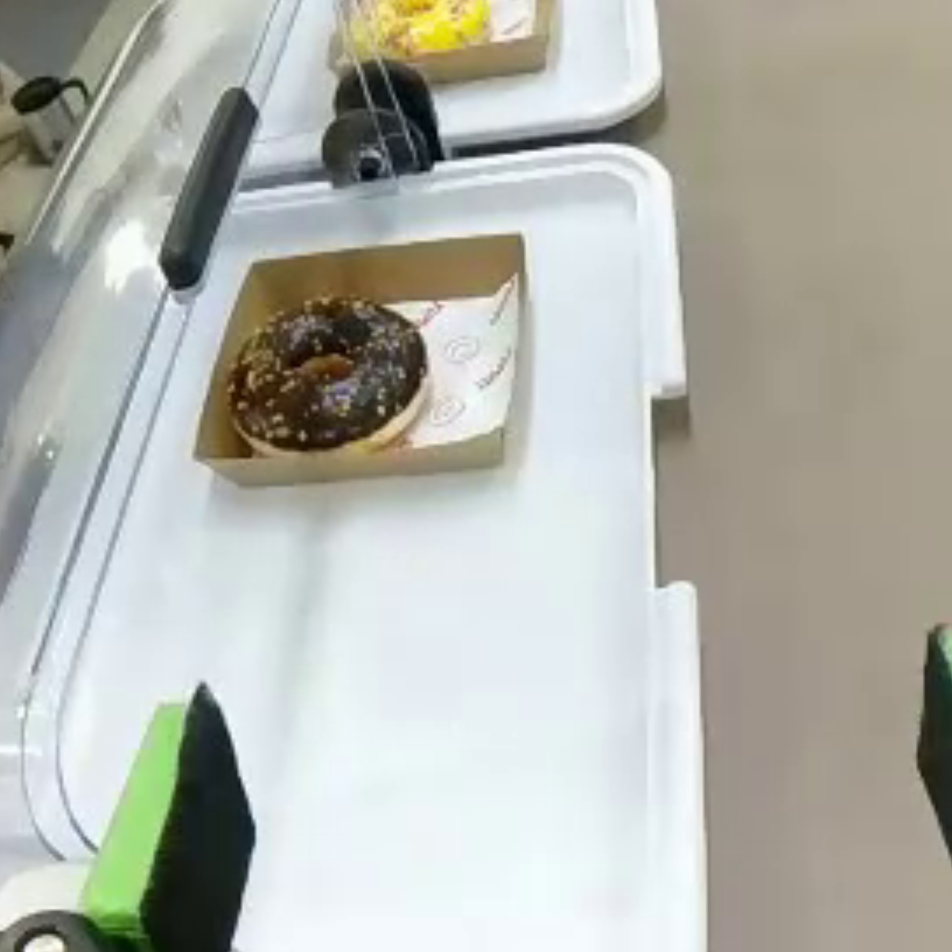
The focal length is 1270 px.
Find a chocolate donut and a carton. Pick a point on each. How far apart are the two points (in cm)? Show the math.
Chocolate donut: pixel (334, 372), depth ≈ 57.3 cm
Carton: pixel (456, 267), depth ≈ 62.1 cm
Gap across the image ≈ 7.4 cm
Depth gap = 62.1 - 57.3 = 4.8 cm
Total distance = √(gap across the image² + depth gap²) = √(7.4² + 4.8²) = 8.8 cm
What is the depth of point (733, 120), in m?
0.69
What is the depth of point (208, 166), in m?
0.40
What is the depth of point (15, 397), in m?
0.38
